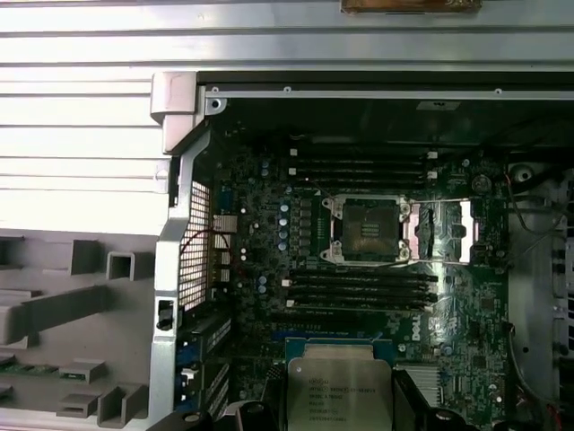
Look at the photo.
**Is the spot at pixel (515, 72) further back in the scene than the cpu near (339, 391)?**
Yes

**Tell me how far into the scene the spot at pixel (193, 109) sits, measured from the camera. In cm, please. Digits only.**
24.1

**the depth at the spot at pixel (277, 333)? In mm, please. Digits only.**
374

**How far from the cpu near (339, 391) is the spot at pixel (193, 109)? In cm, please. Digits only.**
19.5

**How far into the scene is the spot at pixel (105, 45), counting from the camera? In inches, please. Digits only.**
17.0

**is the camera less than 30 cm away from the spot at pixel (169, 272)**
Yes

